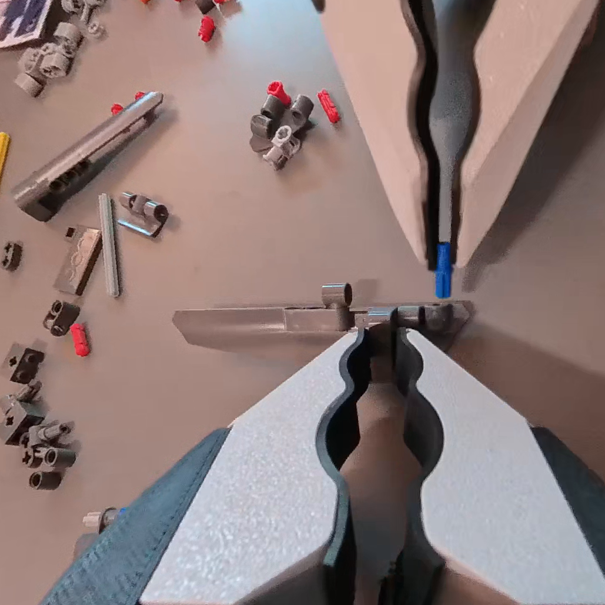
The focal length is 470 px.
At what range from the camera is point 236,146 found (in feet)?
0.75

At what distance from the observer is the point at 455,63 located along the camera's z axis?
0.624 feet

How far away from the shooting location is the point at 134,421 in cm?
19.6

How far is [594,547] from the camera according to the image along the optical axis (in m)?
0.06

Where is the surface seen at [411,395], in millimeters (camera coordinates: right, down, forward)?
(25, 21, 99)

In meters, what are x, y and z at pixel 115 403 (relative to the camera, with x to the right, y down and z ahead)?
(-0.073, 0.044, 0.204)

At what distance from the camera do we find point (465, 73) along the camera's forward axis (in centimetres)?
18.6

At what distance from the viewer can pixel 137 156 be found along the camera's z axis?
258 mm

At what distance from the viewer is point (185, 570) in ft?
0.22

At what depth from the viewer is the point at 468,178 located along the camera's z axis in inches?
4.63

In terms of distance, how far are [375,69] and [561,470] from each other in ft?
0.33

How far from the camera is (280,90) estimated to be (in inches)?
8.59

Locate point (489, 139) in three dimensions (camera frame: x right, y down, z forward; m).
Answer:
(0.045, -0.037, 0.114)
